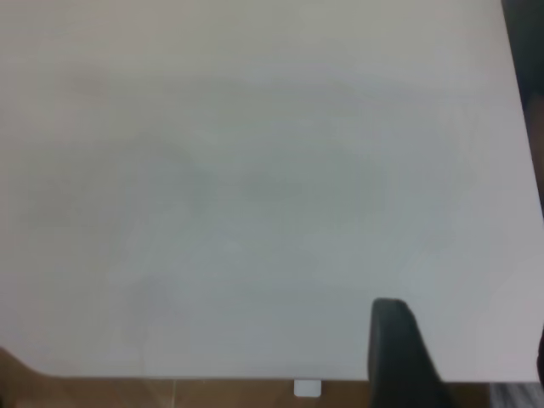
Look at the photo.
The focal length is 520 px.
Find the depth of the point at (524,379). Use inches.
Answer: 15.7 inches
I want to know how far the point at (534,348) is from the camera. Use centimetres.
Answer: 40.8 centimetres
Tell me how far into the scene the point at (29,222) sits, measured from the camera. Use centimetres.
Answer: 43.0 centimetres
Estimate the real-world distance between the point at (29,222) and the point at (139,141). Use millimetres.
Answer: 113 millimetres
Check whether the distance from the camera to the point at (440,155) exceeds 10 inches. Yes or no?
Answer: yes
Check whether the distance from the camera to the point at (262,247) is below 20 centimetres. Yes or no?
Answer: no
